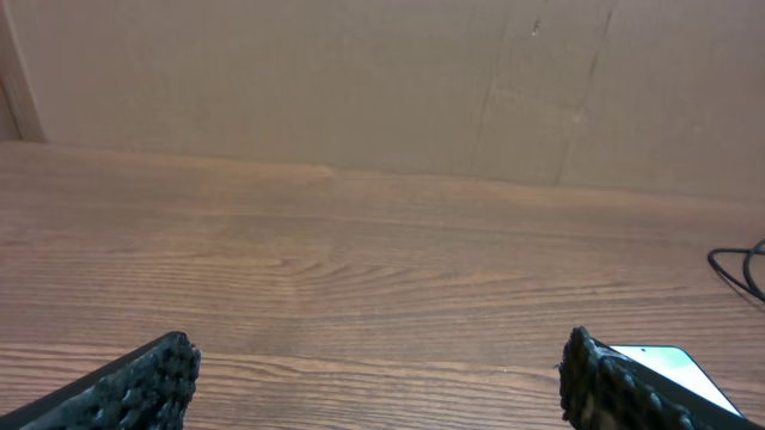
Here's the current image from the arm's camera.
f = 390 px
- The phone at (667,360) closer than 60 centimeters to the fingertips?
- yes
